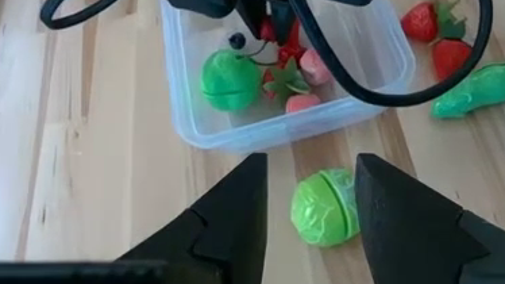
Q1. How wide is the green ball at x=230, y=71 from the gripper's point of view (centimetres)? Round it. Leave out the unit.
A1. 5

